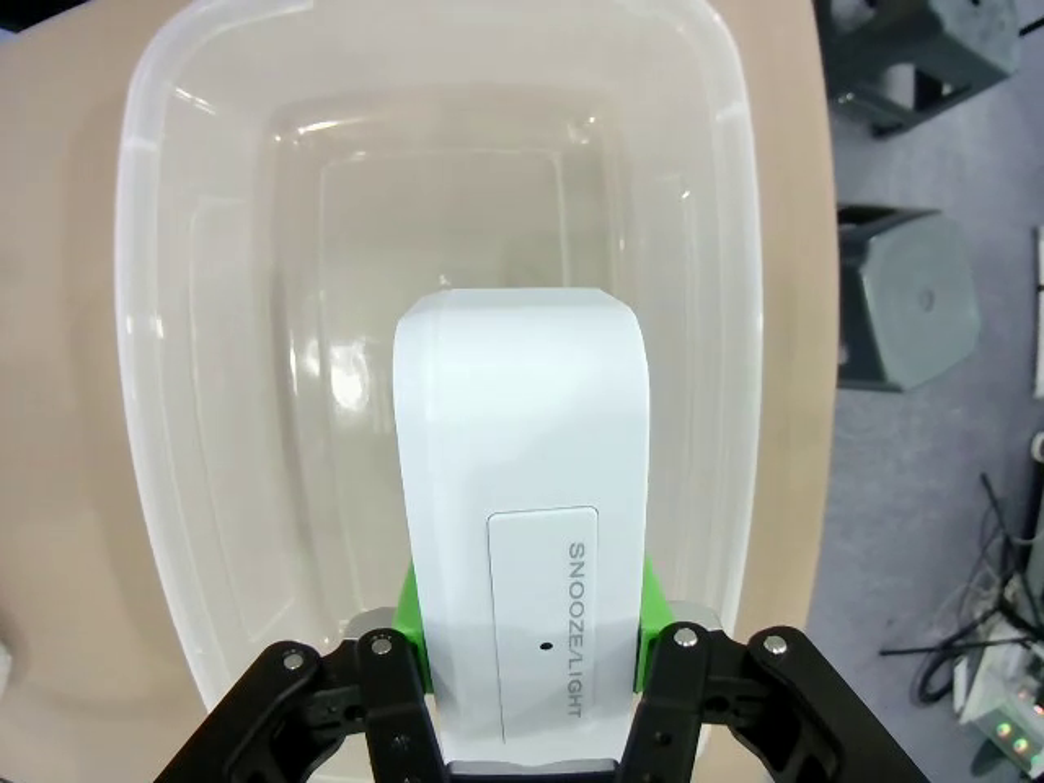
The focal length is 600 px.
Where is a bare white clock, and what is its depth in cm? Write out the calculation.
Pixel: (522, 506)
Edge pixels: (408, 530), (645, 530)
Size in pixels = 645 − 408 = 237 px
True size ≈ 4.6 cm
Distance from the camera = focal length × true size / size in pixels = 600 × 4.6 / 237 = 11.6 cm
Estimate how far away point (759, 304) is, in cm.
18.1
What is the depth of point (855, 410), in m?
1.259
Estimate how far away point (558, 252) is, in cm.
27.4
